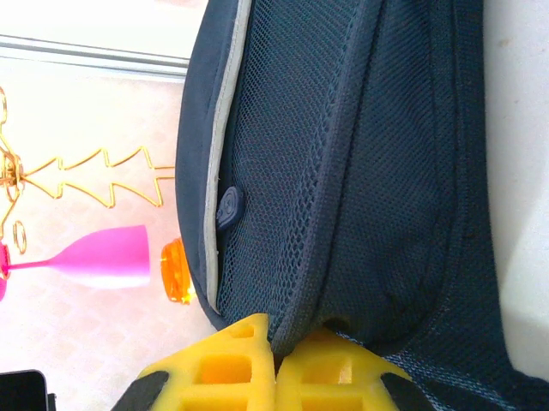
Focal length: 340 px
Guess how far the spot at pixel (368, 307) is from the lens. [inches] Estimated at 3.1 inches.
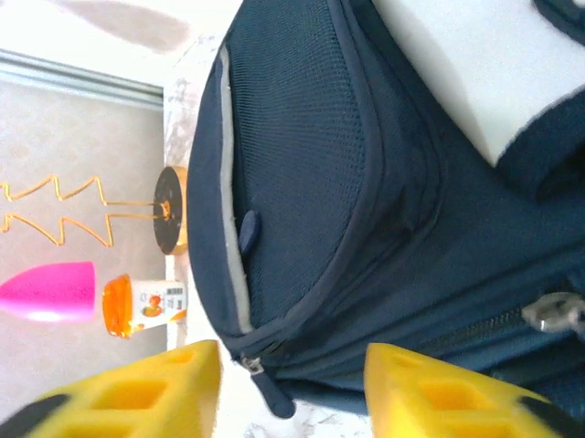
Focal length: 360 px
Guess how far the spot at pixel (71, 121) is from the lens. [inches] Estimated at 26.4 inches.
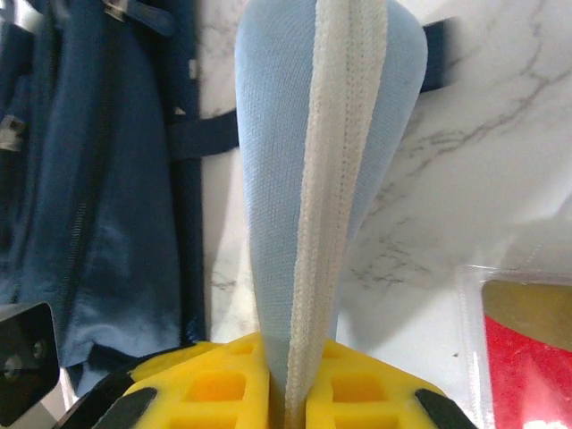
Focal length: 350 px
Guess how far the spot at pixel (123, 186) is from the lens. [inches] Estimated at 7.7 inches.
